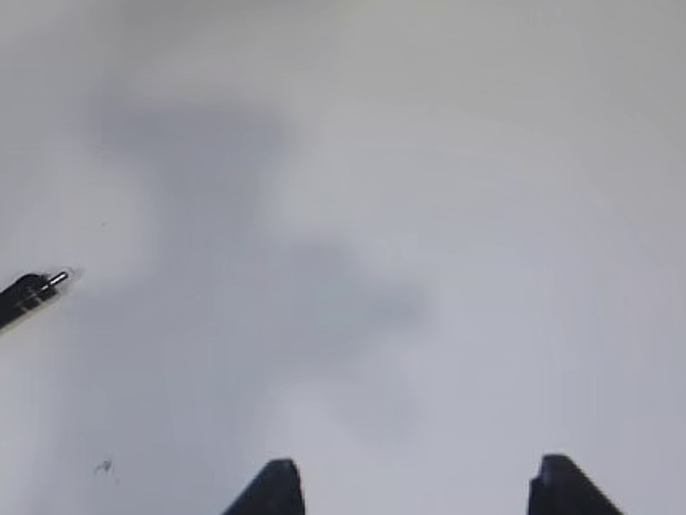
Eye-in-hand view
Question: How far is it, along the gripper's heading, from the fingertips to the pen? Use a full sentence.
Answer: In the gripper's forward direction, the gap from the tips to the pen measures 25.9 cm.

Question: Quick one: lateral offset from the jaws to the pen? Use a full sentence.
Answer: The off-center distance of the pen from the gripper centerline is 18.0 cm left.

